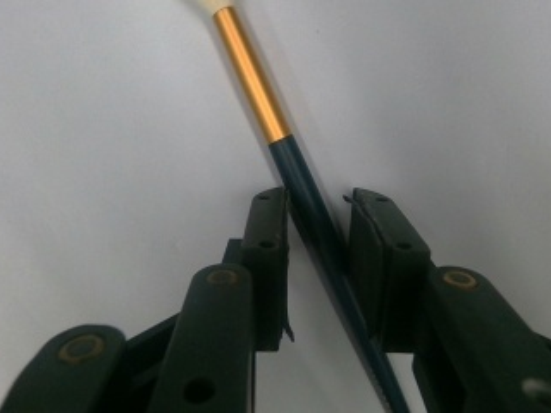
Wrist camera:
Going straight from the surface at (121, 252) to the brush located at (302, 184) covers 5.7cm.
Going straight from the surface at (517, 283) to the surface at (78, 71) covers 14.1cm.
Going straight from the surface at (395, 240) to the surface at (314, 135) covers 4.6cm.
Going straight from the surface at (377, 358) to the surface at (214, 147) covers 7.5cm.
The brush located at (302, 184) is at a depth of 10.3cm.
